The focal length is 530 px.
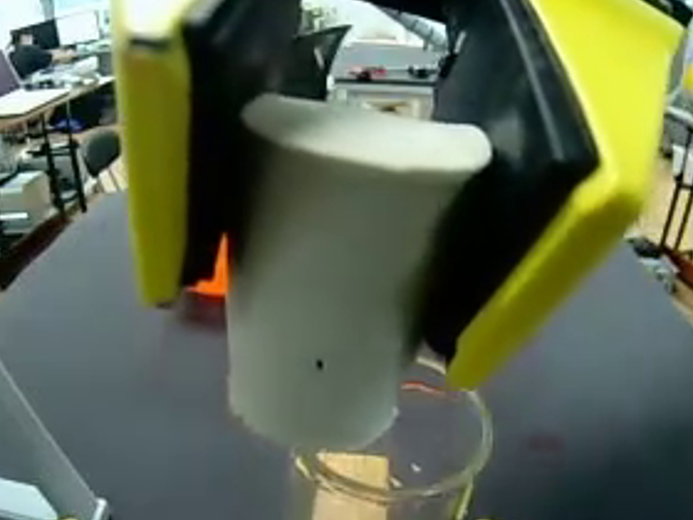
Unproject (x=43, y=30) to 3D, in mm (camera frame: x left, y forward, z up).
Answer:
(3089, 4573, 2602)

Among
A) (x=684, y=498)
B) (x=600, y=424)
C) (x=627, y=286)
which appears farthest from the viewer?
(x=627, y=286)

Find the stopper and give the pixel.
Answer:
(342, 293)

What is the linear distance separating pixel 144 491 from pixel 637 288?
0.50 m

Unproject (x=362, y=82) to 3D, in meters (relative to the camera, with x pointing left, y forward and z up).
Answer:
(-0.064, 1.640, 0.575)

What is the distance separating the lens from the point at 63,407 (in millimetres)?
316

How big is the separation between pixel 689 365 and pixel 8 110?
6.621ft

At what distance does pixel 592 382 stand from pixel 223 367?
281 mm

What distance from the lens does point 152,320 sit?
41.2 cm

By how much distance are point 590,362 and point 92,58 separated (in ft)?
7.59

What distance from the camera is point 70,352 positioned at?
0.37 m

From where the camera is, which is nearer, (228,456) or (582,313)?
(228,456)

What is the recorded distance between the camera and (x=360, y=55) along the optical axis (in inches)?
82.33

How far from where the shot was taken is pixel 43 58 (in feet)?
13.21

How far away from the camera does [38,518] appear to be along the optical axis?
222 millimetres

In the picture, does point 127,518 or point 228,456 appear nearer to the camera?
point 127,518

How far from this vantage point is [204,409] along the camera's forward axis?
327 millimetres

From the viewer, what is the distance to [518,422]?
1.082 feet
